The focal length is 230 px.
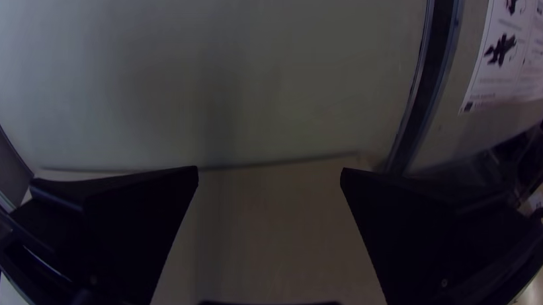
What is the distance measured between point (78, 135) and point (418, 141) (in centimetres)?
99.2

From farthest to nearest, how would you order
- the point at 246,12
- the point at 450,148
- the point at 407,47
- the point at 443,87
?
1. the point at 450,148
2. the point at 443,87
3. the point at 407,47
4. the point at 246,12

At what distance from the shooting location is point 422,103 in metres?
0.479

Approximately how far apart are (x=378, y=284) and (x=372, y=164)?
0.377 meters

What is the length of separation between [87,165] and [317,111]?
0.733 meters

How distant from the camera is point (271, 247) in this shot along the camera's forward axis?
42.0cm

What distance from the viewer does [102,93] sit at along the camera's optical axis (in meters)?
0.405

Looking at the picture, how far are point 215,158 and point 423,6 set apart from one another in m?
0.596

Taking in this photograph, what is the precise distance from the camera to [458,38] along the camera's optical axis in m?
0.336

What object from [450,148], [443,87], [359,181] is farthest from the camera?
[450,148]

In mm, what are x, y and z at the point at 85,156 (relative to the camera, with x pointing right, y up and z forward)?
(-589, -43, 548)

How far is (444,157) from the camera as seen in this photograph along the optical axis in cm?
64.9

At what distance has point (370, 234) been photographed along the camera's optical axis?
84 millimetres

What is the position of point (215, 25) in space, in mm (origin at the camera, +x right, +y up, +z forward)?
(-97, 215, 336)

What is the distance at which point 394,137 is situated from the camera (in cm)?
56.2

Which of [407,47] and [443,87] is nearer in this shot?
[407,47]

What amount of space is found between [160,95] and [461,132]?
886mm

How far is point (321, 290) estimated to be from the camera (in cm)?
34.9

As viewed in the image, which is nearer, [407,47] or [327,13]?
[327,13]

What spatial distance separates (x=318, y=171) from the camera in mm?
536

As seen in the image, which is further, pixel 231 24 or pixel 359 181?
pixel 231 24

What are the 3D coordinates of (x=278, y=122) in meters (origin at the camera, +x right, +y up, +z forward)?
(0.014, 0.066, 0.495)

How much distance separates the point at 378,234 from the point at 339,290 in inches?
14.02
